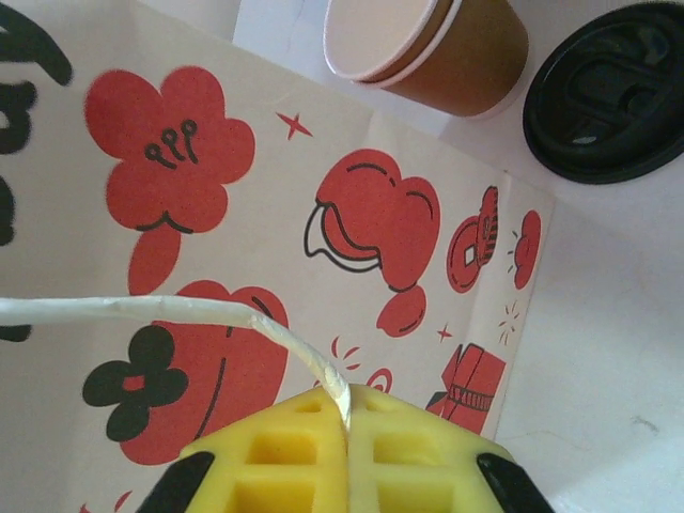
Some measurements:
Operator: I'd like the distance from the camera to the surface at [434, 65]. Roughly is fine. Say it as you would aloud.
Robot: Twenty-one centimetres
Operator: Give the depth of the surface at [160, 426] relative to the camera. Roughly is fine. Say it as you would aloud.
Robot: Twelve centimetres
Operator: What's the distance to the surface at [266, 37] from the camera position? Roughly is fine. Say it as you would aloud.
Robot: Fifty-four centimetres
